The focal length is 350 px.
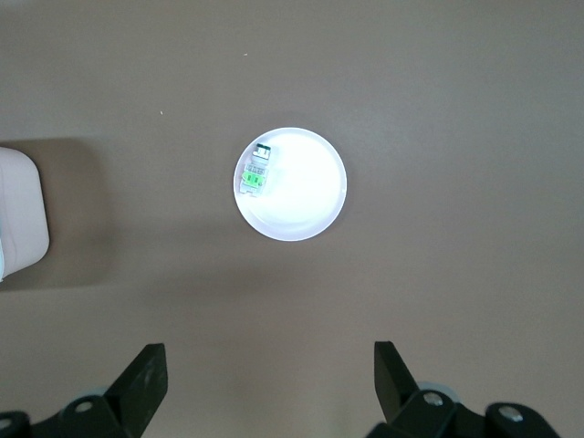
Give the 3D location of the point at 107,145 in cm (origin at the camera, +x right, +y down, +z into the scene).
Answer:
(-31.4, -12.6, 59.0)

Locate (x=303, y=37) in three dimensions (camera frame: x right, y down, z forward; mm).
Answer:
(15, -292, 561)

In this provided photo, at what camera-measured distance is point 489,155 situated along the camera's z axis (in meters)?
0.578

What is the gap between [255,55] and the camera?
22.30 inches

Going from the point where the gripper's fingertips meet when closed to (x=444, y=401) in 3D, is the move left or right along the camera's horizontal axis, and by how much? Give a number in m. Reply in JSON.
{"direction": "right", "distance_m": 0.055}

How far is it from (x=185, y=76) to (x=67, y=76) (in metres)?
0.198

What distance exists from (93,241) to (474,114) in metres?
0.677

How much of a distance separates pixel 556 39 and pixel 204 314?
0.732 m

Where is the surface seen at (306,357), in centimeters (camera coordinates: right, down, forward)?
(2.1, 24.5, 63.0)

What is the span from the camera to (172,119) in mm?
582

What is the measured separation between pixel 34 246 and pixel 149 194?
193 mm

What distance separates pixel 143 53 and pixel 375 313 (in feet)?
1.915

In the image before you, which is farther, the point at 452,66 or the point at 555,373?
the point at 555,373

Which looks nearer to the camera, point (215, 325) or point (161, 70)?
point (161, 70)

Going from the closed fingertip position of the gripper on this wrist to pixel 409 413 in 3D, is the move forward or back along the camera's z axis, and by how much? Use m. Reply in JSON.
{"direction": "back", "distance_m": 0.065}

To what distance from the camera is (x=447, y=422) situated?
94 millimetres

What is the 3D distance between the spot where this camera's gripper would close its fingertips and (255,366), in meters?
0.516

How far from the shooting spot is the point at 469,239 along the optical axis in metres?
0.597

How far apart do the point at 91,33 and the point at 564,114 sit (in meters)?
0.778

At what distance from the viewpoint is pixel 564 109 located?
566 millimetres

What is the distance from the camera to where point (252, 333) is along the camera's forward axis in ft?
2.056

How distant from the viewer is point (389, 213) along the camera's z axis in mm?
594

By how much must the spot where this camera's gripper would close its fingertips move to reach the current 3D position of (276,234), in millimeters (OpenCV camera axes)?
(-18, -37, 429)

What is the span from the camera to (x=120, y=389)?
0.115 m
